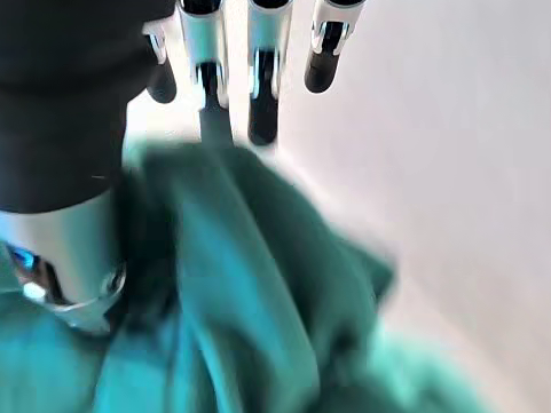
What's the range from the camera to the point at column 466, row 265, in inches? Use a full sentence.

The camera depth at the point at column 466, row 265 is 20.9 inches.

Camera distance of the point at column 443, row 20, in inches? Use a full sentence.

The image puts the point at column 443, row 20 at a depth of 17.6 inches.

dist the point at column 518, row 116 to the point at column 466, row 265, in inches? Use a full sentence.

The vector from the point at column 518, row 116 to the point at column 466, row 265 has a length of 8.1 inches.

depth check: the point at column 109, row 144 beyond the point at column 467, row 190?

Nope.

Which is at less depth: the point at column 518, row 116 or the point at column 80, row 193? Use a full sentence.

In the comparison between the point at column 518, row 116 and the point at column 80, row 193, the closer to the camera is the point at column 80, row 193.

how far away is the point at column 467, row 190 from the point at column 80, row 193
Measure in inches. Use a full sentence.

The vector from the point at column 80, row 193 to the point at column 467, row 190 has a length of 20.7 inches.

